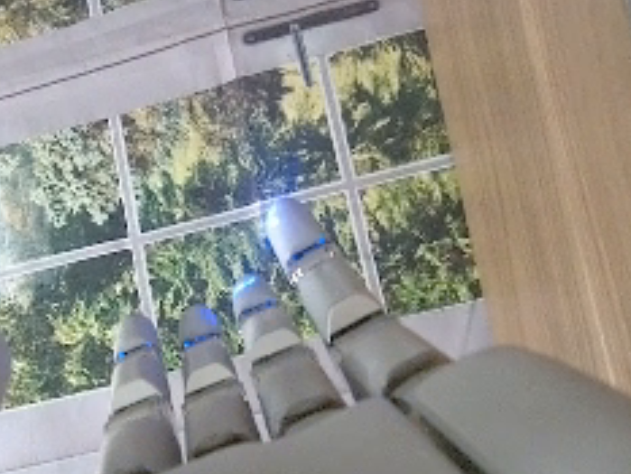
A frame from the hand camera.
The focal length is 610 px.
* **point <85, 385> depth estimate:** 49 cm
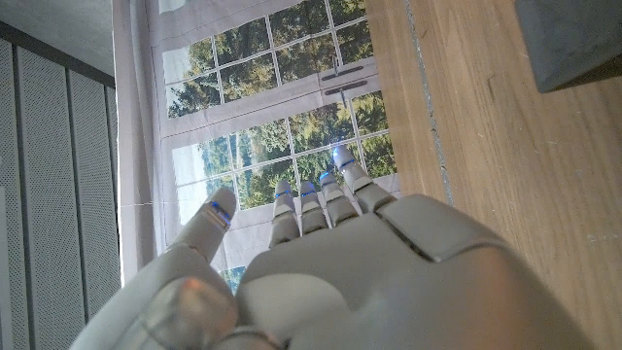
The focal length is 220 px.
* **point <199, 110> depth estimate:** 72 cm
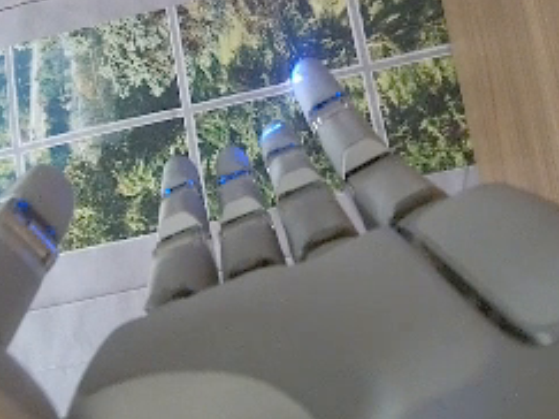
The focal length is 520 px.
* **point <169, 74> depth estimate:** 55 cm
